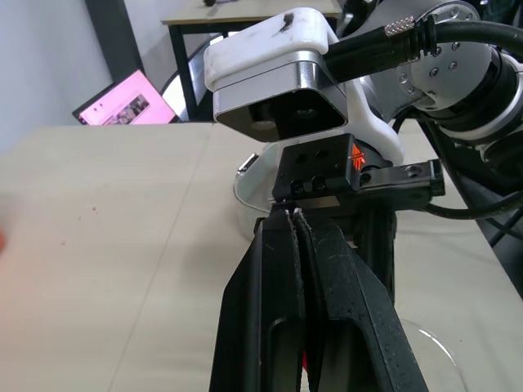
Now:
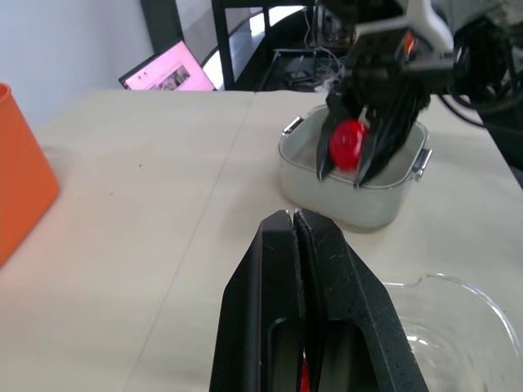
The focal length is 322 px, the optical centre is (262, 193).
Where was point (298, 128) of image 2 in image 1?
[253, 166]
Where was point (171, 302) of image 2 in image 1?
[128, 360]
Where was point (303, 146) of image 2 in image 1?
[259, 183]
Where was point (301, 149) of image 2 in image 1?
[258, 186]
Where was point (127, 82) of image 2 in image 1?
[81, 114]
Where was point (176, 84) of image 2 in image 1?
[135, 114]
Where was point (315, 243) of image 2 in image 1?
on the gripper
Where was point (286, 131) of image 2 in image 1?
[241, 170]
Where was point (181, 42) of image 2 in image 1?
[139, 71]
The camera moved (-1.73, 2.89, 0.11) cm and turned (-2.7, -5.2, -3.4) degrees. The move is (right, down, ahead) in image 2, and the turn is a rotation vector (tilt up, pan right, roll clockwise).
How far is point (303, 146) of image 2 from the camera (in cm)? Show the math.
Match in image 1: (259, 183)
Lens distortion: small
Corrected for the turn = (259, 183) rotated by (2.7, 5.2, 3.4) degrees = (289, 168)
Disparity in y = 168 - 146 = 22 px
Pixels from centre = 168 - 193 = -25 px
Depth = (focal length · move down - pixels from centre · move ahead) / disparity = (322 · 2.89 - (-25) · 0.11) / 22 = (930.58 - (-2.75)) / 22 = 933.33 / 22 = 42.4 cm
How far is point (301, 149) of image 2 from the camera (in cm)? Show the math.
Match in image 1: (258, 186)
Lens distortion: small
Corrected for the turn = (258, 186) rotated by (2.7, 5.2, 3.4) degrees = (288, 171)
Disparity in y = 171 - 149 = 22 px
Pixels from centre = 171 - 193 = -22 px
Depth = (focal length · move down - pixels from centre · move ahead) / disparity = (322 · 2.89 - (-22) · 0.11) / 22 = (930.58 - (-2.42)) / 22 = 933 / 22 = 42.4 cm
